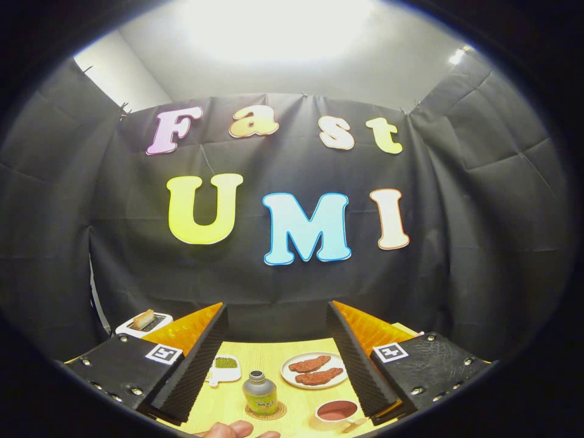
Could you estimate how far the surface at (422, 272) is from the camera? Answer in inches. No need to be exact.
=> Roughly 29 in.
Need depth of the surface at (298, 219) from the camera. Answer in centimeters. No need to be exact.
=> It's about 70 cm away.
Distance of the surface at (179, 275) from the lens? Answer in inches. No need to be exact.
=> That's 24 in.
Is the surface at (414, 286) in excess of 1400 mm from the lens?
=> No.
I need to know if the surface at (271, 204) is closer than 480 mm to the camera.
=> No.
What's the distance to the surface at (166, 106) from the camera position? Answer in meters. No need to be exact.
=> 0.76 m.
